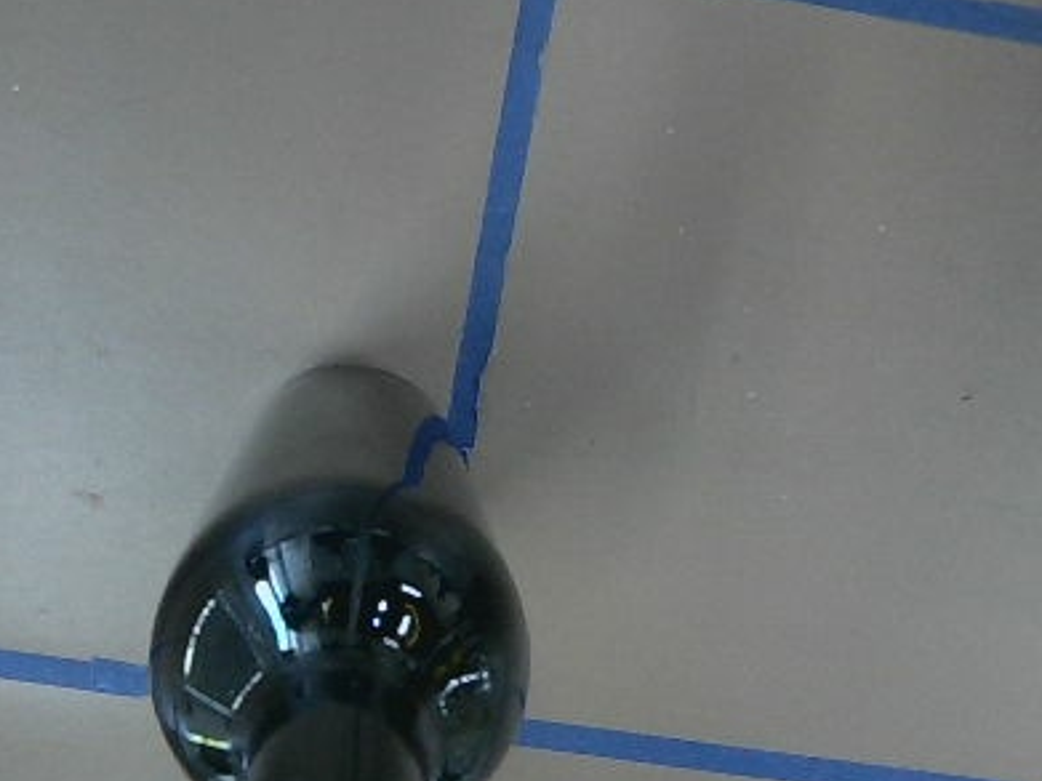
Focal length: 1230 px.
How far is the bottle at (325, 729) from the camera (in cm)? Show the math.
Actual size ≈ 6.4 cm
Opposite edges: (163, 729), (515, 729)
Apparent size = 515 - 163 = 352 px
Distance from the camera = focal length * actual size / apparent size = 1230 * 6.4 / 352 = 22.4 cm
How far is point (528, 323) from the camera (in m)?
0.370
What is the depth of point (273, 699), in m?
0.199
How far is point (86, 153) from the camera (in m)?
0.355
